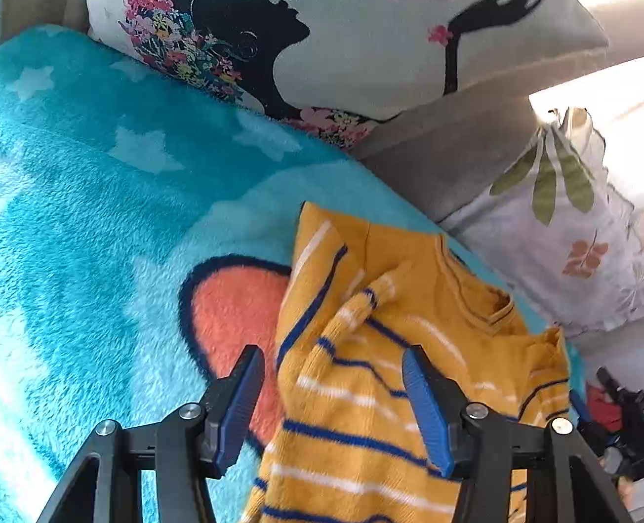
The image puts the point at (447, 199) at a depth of 33.5 centimeters.
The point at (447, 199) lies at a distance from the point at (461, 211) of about 2.2 centimeters.
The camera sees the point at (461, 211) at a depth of 32.4 centimeters.
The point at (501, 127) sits 24.5 centimeters from the camera.
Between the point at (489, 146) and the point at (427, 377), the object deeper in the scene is the point at (489, 146).
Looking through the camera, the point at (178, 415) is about 6.9 centimeters away.
